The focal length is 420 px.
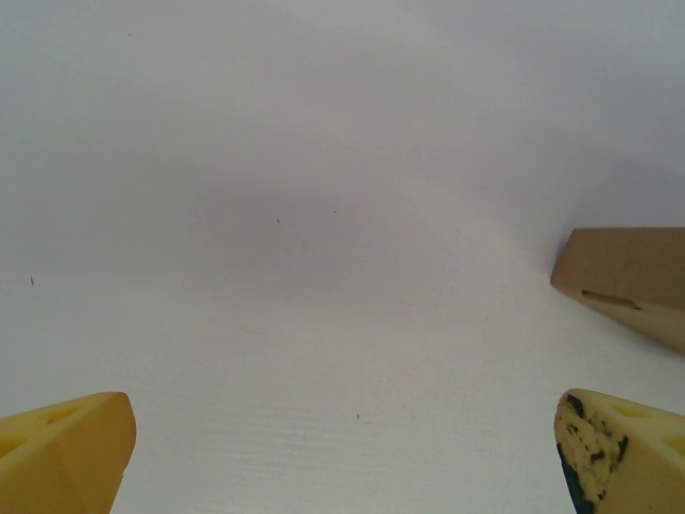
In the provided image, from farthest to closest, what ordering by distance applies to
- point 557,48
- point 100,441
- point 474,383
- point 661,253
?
point 557,48
point 474,383
point 661,253
point 100,441

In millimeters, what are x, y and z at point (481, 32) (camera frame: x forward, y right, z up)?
(299, 102, 161)

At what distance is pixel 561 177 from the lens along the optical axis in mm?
288

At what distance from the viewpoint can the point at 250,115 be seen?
244 millimetres

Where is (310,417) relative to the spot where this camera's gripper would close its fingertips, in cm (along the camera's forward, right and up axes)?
(12.4, -1.6, -4.8)

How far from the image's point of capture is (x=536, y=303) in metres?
0.263

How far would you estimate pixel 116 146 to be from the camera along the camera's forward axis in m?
0.222

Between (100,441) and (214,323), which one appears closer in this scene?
(100,441)

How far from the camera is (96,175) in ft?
0.712

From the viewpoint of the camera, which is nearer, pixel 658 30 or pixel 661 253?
pixel 661 253

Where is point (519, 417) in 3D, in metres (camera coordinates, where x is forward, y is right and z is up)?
(0.244, 0.106, -0.094)

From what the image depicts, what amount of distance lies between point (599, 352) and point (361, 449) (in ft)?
0.548

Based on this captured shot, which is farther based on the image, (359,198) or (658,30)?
(658,30)

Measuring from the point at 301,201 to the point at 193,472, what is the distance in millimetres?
149

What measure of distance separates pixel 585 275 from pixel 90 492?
25.8 centimetres

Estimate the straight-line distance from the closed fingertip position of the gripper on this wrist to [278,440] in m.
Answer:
0.135

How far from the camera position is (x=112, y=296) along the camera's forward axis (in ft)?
0.679

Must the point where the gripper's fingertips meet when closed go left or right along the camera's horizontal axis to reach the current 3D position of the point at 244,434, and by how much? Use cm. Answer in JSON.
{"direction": "left", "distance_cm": 4.9}

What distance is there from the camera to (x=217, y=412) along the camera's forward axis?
0.207m

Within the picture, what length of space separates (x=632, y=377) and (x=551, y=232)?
0.346 feet

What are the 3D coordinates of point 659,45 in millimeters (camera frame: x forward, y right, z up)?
(341, 263, 173)

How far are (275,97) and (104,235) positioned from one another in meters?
0.123

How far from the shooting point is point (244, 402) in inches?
8.29

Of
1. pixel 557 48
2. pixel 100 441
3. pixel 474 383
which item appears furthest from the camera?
pixel 557 48

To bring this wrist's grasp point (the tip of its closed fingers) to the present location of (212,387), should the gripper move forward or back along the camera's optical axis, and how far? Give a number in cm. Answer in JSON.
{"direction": "forward", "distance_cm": 11.6}

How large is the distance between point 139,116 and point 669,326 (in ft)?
1.006

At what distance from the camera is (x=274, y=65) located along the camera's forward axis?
255 mm
